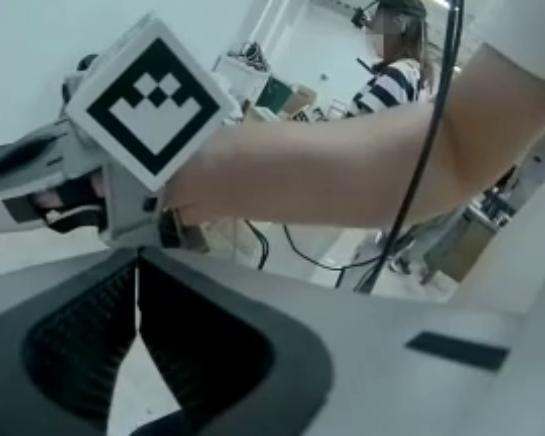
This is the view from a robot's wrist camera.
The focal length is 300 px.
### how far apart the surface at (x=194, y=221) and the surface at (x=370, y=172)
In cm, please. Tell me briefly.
Estimated: 14.0 cm.

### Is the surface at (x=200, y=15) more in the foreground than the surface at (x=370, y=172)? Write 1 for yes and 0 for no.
0

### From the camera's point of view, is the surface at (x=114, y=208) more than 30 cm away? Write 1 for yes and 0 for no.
0

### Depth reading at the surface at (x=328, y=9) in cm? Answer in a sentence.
It's roughly 516.9 cm from the lens.

